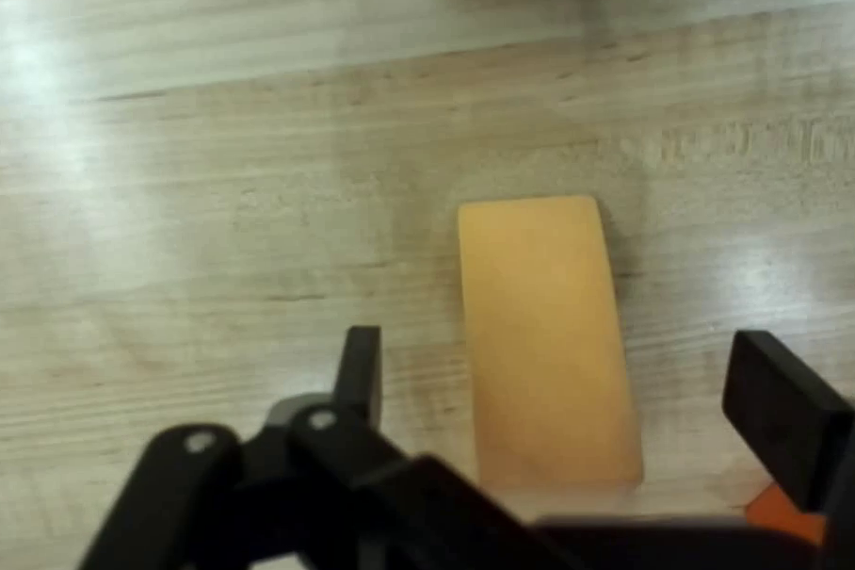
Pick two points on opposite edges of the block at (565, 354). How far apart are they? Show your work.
Actual size ≈ 3.7 cm
Edges: (467, 361), (624, 350)
Apparent size = sqrt((624 - 467)^2 + (361 - 350)^2) = 157 px
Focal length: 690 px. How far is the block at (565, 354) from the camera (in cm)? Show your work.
Distance from the camera = focal length * actual size / apparent size = 690 * 3.7 / 157 = 16.3 cm
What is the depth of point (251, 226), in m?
0.195
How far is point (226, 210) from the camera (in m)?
0.193
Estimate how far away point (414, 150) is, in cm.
18.8
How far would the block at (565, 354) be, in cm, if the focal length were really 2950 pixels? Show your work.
Distance from the camera = focal length * actual size / apparent size = 2950 * 3.7 / 157 = 69.5 cm
